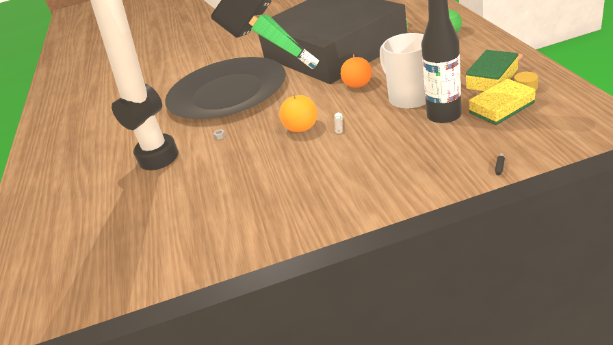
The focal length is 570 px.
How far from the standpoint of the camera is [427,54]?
919mm

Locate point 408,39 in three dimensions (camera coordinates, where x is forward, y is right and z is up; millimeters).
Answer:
(1045, 186, 244)

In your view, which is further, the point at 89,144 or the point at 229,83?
the point at 229,83

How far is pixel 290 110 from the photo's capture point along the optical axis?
1.007 m

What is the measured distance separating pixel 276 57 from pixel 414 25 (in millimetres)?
331

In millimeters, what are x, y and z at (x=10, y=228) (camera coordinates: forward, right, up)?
(973, -505, -96)

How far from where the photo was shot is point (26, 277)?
0.862 m

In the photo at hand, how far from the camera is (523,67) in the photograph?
1082 mm

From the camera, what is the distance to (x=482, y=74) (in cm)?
102.0

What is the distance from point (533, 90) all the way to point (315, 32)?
457 mm

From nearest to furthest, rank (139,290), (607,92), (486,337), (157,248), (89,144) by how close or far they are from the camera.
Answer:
(486,337) < (139,290) < (157,248) < (89,144) < (607,92)

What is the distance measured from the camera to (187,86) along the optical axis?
4.159ft

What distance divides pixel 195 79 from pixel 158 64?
0.199m

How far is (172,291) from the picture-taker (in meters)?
0.780

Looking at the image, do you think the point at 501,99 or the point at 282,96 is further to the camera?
the point at 282,96

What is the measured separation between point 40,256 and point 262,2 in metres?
0.548

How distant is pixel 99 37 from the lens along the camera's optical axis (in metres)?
1.678
